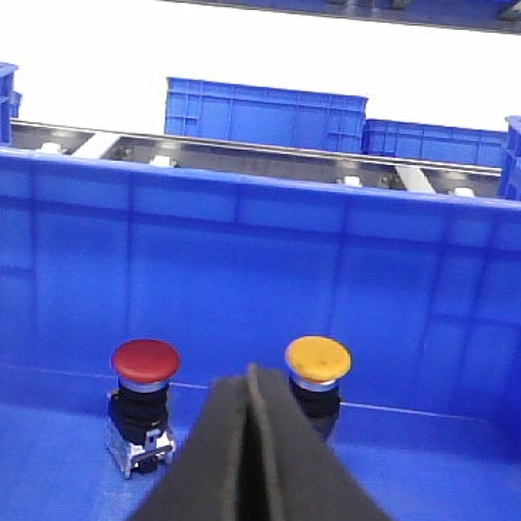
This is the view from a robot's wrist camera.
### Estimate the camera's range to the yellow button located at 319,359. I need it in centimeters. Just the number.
41

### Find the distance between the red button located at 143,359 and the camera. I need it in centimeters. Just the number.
40

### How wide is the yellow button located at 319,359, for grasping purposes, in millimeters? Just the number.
38

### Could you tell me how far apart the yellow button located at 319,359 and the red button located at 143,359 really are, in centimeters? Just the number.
10

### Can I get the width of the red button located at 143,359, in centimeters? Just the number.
4

